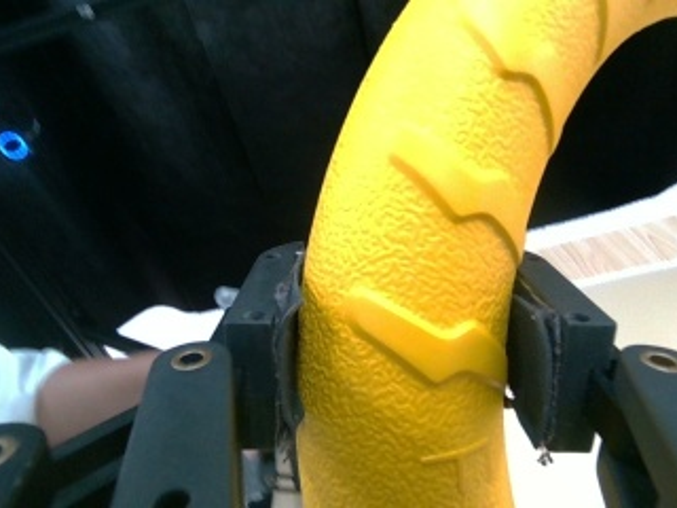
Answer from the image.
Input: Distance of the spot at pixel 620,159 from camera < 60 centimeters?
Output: nope
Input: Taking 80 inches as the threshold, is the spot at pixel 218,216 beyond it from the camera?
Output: nope
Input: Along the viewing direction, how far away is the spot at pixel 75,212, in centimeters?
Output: It's roughly 128.3 centimeters from the lens.
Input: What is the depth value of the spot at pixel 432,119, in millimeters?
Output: Close to 73 millimeters.
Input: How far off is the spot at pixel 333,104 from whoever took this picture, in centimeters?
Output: Maybe 113.2 centimeters.
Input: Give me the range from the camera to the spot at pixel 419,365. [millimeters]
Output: It's 74 millimeters away.
